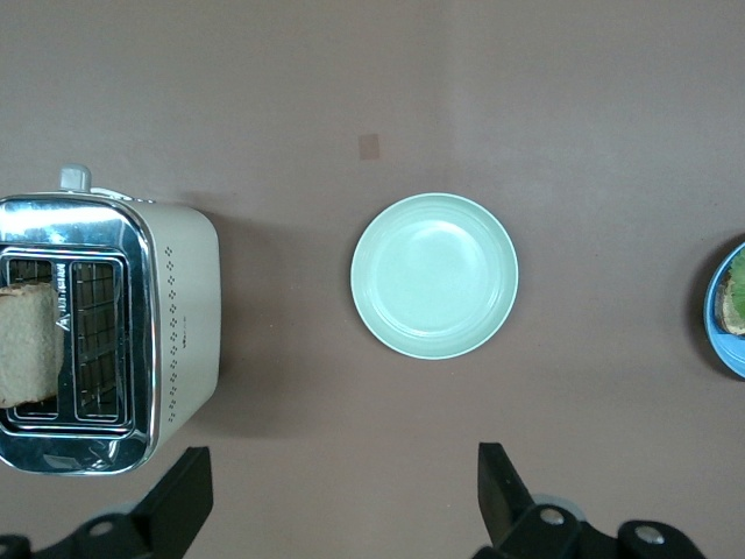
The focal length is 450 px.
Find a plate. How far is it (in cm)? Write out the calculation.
Location: (435, 259)
Edges: (350, 276), (517, 276)
Size in the image = 517 - 350 = 167 px
Actual size ~ 19.9 cm
Depth = focal length * actual size / size in the image = 450 * 19.9 / 167 = 53.6 cm
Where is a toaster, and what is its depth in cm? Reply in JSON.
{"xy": [130, 264], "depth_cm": 37.4}
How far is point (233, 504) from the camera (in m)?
0.59
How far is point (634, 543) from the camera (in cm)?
9.3
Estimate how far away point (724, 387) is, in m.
0.58
